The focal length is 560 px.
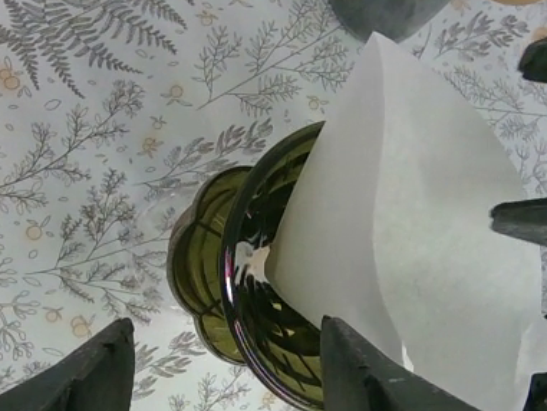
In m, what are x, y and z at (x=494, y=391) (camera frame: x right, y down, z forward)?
(0.064, 0.054, 0.163)

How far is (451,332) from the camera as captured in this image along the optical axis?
0.519 ft

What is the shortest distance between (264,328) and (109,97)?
246 mm

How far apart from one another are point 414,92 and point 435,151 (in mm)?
18

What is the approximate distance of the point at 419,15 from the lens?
1.563 feet

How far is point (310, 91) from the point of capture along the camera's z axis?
43.9 cm

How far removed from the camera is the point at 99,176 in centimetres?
36.6

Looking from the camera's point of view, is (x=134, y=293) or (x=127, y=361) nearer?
(x=127, y=361)

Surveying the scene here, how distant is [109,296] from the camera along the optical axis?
0.363 m

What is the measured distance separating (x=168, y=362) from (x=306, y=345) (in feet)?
0.716

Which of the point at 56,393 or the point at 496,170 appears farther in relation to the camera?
the point at 496,170

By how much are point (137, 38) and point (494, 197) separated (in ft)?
0.935

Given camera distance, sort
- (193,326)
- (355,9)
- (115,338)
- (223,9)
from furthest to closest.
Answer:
1. (355,9)
2. (223,9)
3. (193,326)
4. (115,338)

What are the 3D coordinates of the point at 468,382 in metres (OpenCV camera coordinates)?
(0.055, 0.050, 0.159)

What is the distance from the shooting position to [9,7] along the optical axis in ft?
1.144

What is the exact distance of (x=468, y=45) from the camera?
1.669ft

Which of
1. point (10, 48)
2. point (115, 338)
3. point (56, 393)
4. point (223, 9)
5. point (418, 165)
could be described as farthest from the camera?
point (223, 9)

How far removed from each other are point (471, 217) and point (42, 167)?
10.87 inches

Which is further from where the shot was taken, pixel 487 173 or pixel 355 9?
pixel 355 9

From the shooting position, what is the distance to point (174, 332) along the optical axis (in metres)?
0.380

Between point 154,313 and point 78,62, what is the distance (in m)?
0.173

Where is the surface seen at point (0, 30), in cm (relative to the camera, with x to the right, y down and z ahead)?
(-16.9, -10.8, 34.5)

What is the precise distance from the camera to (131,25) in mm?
381
